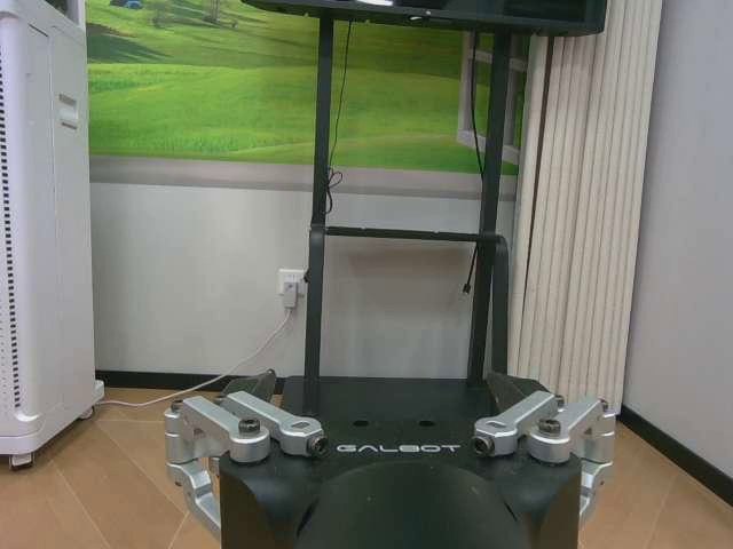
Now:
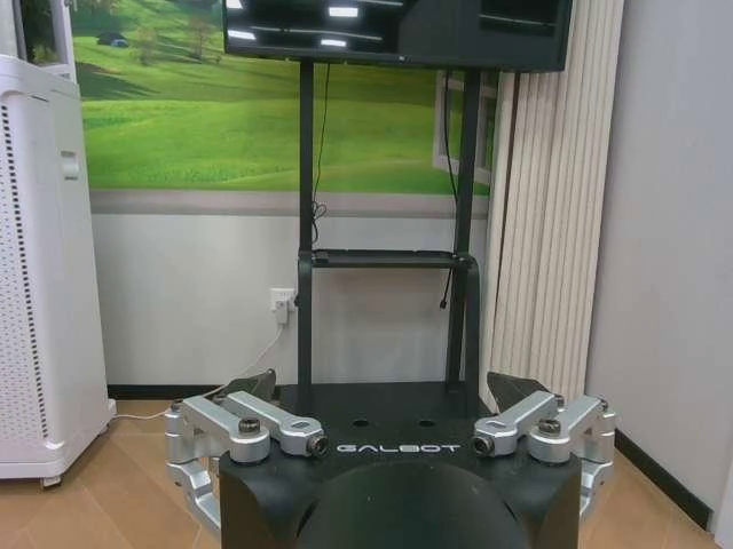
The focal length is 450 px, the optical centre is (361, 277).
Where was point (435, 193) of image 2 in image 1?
[459, 171]
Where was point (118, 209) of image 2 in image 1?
[121, 179]
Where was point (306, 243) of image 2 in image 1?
[319, 213]
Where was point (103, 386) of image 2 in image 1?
[91, 366]
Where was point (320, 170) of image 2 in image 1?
[336, 140]
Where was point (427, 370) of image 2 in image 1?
[447, 365]
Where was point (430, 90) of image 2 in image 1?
[455, 61]
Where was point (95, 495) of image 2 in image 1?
[69, 480]
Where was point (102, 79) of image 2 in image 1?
[113, 41]
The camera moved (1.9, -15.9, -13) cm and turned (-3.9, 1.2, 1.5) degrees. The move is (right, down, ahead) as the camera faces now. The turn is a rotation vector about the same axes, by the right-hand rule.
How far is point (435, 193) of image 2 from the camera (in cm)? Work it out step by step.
Same point in image 1: (459, 171)
Lens distortion: small
With the camera's turn undone = (459, 171) rotated by (3.9, -1.2, -1.5) degrees = (448, 136)
Parallax in y = 136 - 193 = -57 px
Pixels from centre = 136 - 277 = -141 px
Depth = (focal length * move down - pixels from centre * move ahead) / parallax = (450 * (-15.9) - (-141) * (-13)) / (-57) = (-7155 - 1833) / (-57) = -8988 / (-57) = 157.7 cm
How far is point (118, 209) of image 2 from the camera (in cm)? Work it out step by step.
Same point in image 1: (121, 179)
Lens distortion: small
With the camera's turn undone = (121, 179) rotated by (3.9, -1.2, -1.5) degrees = (102, 152)
Parallax in y = 152 - 209 = -57 px
Pixels from centre = 152 - 277 = -125 px
Depth = (focal length * move down - pixels from centre * move ahead) / parallax = (450 * (-15.9) - (-125) * (-13)) / (-57) = (-7155 - 1625) / (-57) = -8780 / (-57) = 154.0 cm
